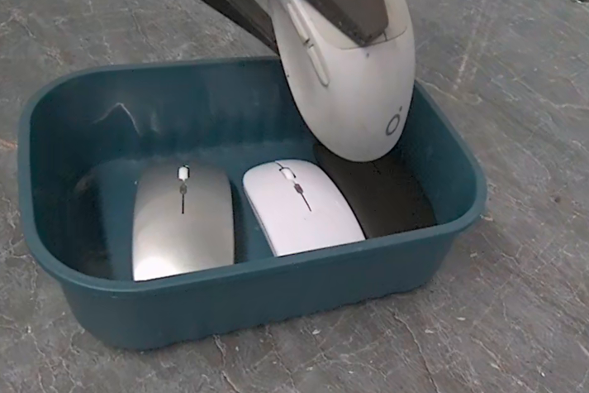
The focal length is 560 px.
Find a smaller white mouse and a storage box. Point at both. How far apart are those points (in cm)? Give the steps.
Smaller white mouse: at (296, 201), depth ≈ 34.7 cm
Storage box: at (115, 118), depth ≈ 35.7 cm
Offset in the image plane ≈ 12.8 cm
Depth offset = 35.7 − 34.7 = 1.0 cm
Total distance = √(offset in the image plane² + depth offset²) = √(12.8² + 1.0²) = 12.8 cm
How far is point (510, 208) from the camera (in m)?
0.42
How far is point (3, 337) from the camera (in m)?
0.29
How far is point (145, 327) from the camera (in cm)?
26.9
